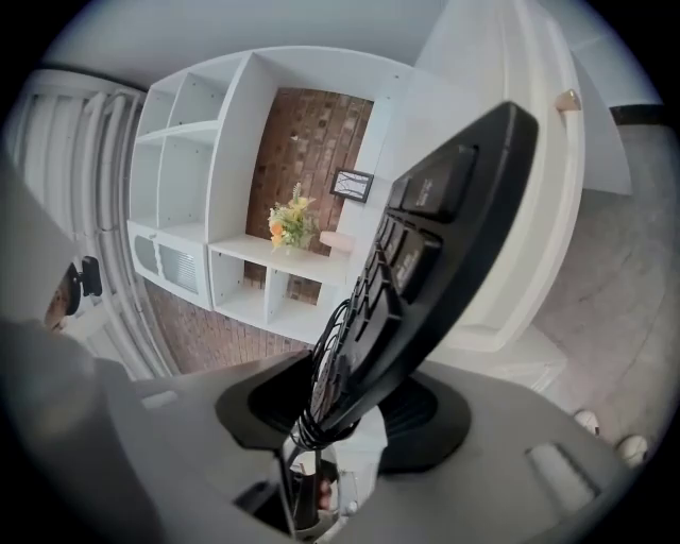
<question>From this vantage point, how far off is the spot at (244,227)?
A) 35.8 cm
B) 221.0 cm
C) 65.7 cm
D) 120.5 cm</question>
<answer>C</answer>
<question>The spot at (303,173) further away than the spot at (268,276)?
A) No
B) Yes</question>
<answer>B</answer>
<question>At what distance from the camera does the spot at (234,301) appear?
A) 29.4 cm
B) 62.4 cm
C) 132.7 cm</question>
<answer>B</answer>
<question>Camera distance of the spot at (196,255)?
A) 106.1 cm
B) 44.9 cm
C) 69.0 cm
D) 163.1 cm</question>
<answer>B</answer>
